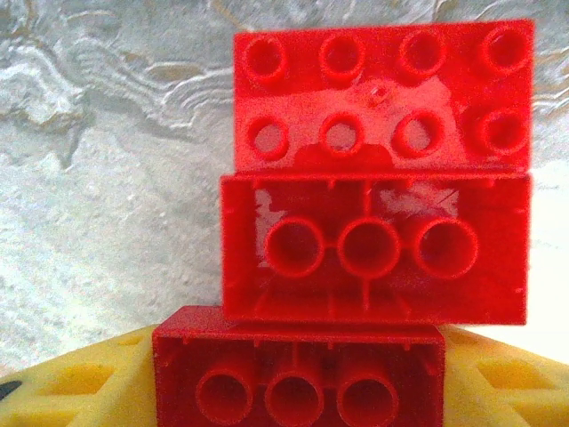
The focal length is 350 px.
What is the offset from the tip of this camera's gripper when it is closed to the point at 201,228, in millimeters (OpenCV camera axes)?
(-26, -31, 6)

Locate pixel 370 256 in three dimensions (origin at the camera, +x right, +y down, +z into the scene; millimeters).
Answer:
(18, 9, 77)

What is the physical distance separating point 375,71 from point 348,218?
32mm

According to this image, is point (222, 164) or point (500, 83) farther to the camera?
point (222, 164)

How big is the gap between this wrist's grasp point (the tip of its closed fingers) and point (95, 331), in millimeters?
61

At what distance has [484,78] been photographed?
0.07 metres

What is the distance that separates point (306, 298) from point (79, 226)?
7.2cm

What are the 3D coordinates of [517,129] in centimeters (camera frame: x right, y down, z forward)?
(4.7, -1.7, 7.0)

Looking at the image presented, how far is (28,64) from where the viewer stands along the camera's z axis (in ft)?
0.33

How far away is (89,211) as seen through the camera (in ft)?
0.34

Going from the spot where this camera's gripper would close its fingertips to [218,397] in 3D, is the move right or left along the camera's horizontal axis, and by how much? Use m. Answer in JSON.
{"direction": "left", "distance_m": 0.017}

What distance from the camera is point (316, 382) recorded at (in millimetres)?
74

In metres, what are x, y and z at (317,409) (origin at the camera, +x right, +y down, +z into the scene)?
(0.006, 0.042, 0.075)

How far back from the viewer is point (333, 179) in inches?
2.88

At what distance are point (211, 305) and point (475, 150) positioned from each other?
0.08 meters

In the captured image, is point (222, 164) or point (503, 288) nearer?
point (503, 288)

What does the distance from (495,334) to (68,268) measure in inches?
4.88

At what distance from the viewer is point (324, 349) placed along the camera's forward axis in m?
0.08

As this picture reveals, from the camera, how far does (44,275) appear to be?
10.5cm

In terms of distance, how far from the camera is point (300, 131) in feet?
0.25

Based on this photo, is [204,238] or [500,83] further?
[204,238]

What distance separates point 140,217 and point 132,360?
0.04 meters

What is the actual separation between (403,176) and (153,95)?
0.07m

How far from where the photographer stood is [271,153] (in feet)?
0.24
